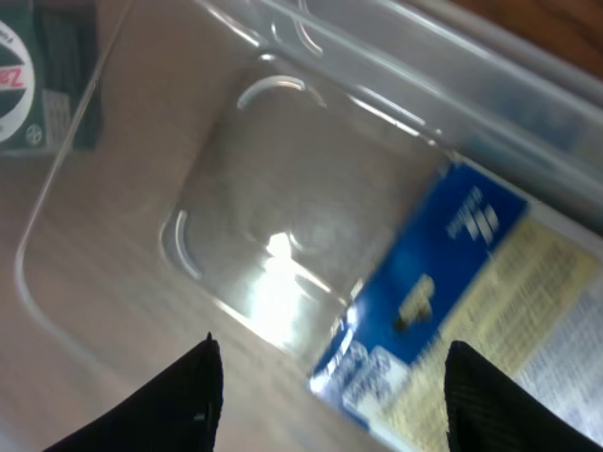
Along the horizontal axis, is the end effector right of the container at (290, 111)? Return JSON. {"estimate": true}
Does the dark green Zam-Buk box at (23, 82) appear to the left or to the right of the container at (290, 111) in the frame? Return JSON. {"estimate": "left"}
